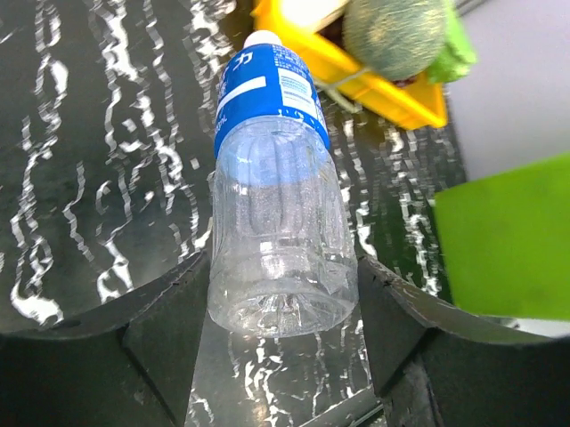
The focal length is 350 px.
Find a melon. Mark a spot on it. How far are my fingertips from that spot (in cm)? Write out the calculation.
Where the fingertips would meet: at (281, 261), depth ≈ 14.9 cm
Melon: at (394, 36), depth ≈ 38.1 cm
Ahead = object depth - fingertip depth = 38.1 - 14.9 = 23.2 cm
Right of the fingertips ≈ 12.2 cm
Down from the fingertips ≈ -21.9 cm
Distance = √(ahead² + right² + down²) = √(23.2² + 12.2² + (-21.9)²) = 34.2 cm
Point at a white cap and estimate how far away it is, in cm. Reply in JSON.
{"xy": [258, 37], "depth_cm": 23.5}
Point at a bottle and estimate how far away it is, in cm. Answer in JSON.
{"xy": [283, 270], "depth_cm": 12.4}
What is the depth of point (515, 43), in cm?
74.2
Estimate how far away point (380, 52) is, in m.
0.398
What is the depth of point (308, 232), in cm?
13.3
